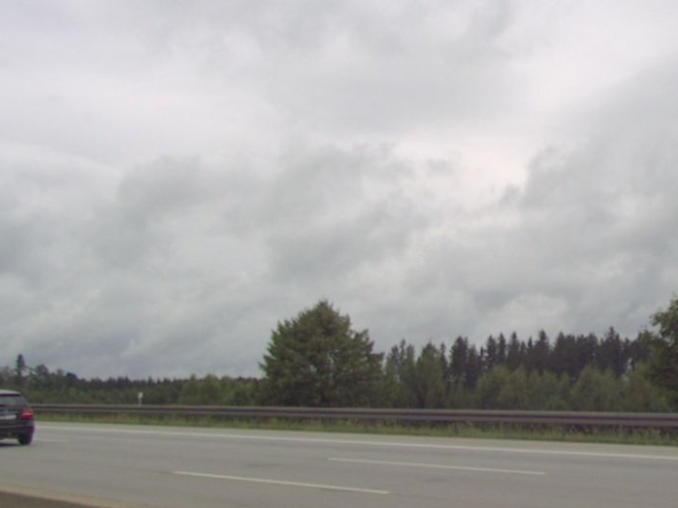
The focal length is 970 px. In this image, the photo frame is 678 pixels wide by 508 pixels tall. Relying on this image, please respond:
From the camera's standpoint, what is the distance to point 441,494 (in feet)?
46.2

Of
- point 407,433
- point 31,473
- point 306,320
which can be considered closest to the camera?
point 31,473

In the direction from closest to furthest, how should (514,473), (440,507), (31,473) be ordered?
(440,507) < (514,473) < (31,473)

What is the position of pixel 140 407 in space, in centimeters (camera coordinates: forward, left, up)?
(4181, 810, -627)

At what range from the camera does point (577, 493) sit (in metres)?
13.6

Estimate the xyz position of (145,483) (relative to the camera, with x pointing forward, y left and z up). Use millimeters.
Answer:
(17482, 3331, -3925)

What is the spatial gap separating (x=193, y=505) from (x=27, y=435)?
12.8 m

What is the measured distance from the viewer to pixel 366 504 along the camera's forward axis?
518 inches

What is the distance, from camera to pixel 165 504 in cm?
1420

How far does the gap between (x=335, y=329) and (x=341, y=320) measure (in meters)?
0.65

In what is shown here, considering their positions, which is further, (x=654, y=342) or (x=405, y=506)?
(x=654, y=342)

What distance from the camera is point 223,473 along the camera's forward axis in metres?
18.9

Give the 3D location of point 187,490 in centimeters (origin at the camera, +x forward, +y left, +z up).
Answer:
(1606, 242, -373)

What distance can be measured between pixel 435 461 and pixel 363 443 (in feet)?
23.9

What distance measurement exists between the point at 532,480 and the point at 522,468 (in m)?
2.05

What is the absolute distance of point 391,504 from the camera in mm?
13043

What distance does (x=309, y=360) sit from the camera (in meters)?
43.2

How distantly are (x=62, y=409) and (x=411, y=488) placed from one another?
542 inches

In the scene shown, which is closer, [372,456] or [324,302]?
[372,456]

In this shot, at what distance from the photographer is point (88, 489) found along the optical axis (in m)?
16.9

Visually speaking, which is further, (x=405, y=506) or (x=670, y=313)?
(x=670, y=313)

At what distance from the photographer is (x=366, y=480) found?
653 inches

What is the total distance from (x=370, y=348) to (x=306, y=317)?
3.23m
